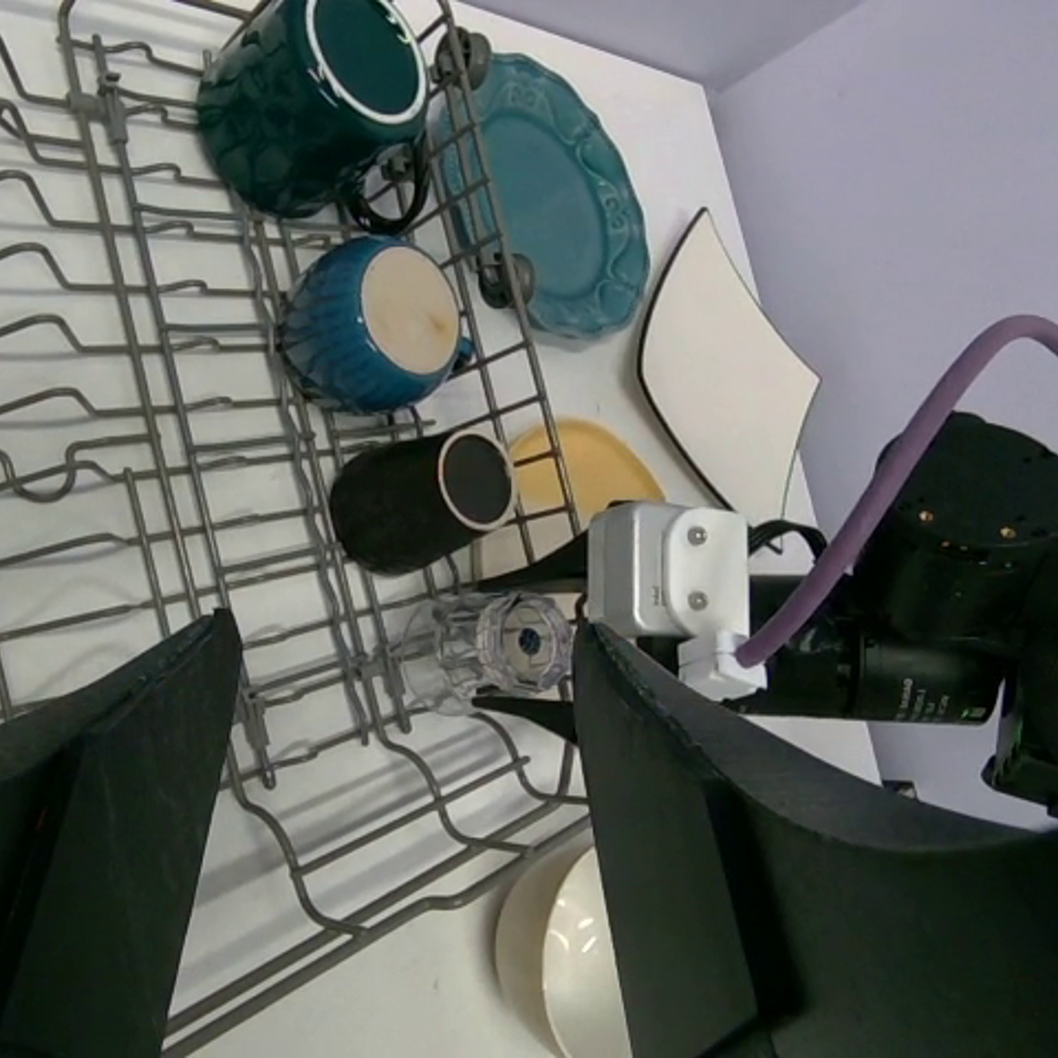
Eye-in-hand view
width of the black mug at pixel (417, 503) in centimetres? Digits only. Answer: 6.1
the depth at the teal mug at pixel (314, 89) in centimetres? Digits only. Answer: 37.9
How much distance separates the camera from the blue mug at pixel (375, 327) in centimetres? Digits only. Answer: 39.9
